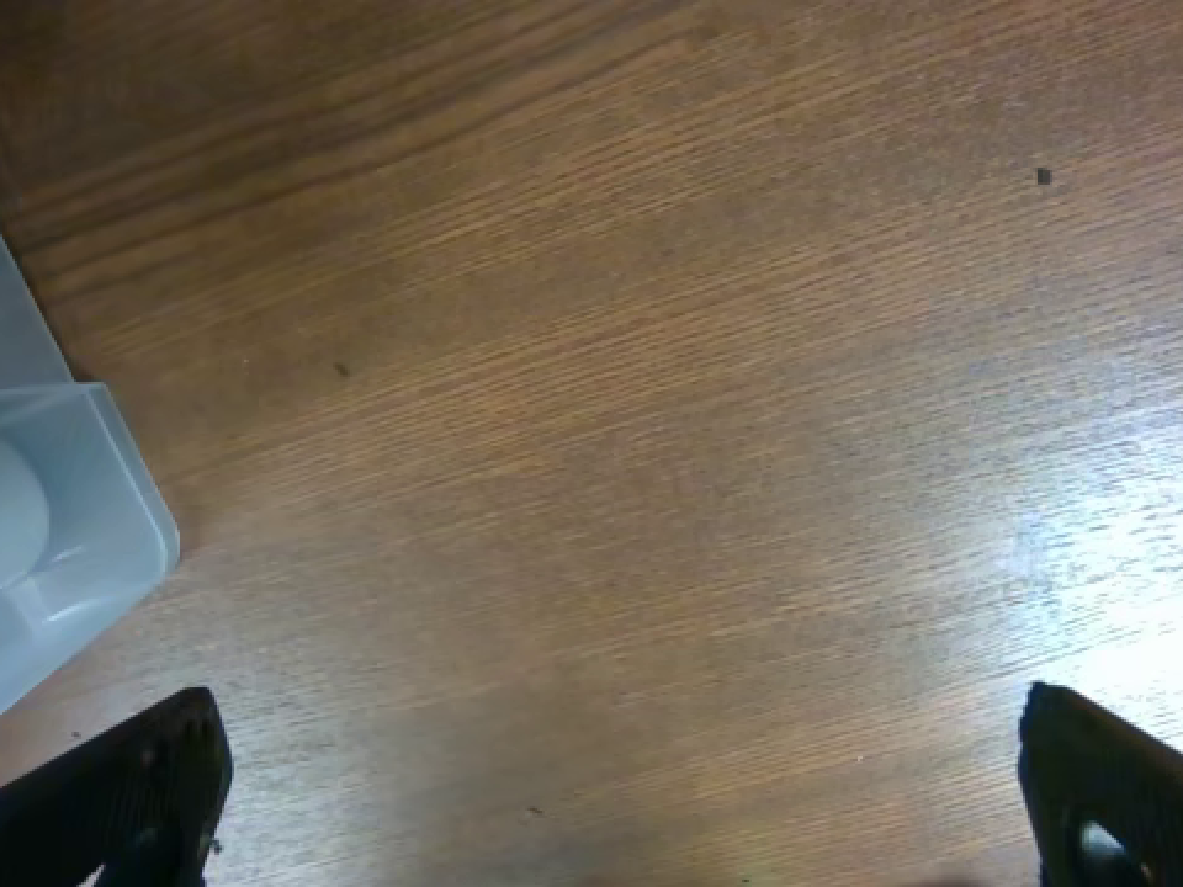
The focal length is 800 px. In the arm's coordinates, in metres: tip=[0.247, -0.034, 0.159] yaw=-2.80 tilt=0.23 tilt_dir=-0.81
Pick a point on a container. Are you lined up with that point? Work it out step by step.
Container: pixel (3, 543)
Spot straight below the gripper: (660, 437)
Gap right in the image ≈ -0.200 m
Gap up in the image ≈ -0.030 m
Image right, in the arm's axes = (cos(yaw), sin(yaw)) = (cos(-2.80), sin(-2.80)) = (-0.942, -0.335)
Image up, in the arm's axes = (-sin(yaw), cos(yaw)) = (0.335, -0.942)
Move = gap right * image right + gap up * image up = -0.200 * (-0.942, -0.335) + (-0.030) * (0.335, -0.942) = (0.178, 0.095) m
Target = tip + move = (0.247, -0.034) + (0.178, 0.095) = (0.425, 0.061) m
Distance to move = sqrt(0.178^2 + 0.095^2) = 0.202 m
Lined up (within 0.02 m)? 0.202 >= 0.02, so no
